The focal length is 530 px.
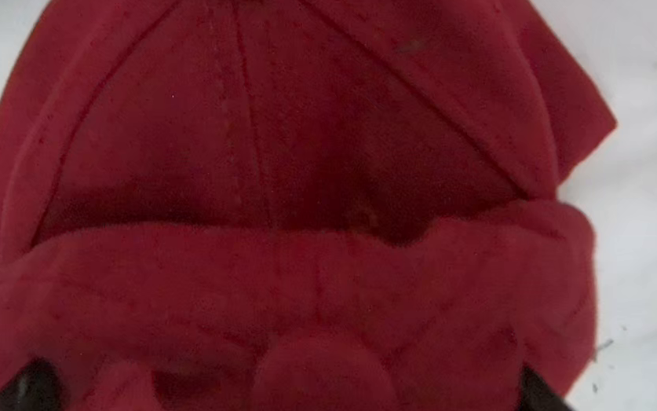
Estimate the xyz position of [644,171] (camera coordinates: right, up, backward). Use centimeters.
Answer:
(10.7, 1.3, -19.4)

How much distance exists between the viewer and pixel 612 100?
0.607 ft

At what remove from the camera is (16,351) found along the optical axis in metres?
0.086

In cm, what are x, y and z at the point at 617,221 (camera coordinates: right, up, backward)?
(9.8, -0.2, -19.8)

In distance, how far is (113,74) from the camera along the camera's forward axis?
86 mm

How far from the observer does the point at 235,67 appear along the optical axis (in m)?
0.086

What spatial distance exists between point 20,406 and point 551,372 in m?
0.085

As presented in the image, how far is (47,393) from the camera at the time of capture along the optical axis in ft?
0.303

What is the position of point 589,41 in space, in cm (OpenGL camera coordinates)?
(8.6, 5.2, -17.8)

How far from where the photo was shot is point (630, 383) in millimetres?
217

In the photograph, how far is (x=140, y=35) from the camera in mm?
84

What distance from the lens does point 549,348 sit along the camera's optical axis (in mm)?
93

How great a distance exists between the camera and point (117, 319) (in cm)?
7.9
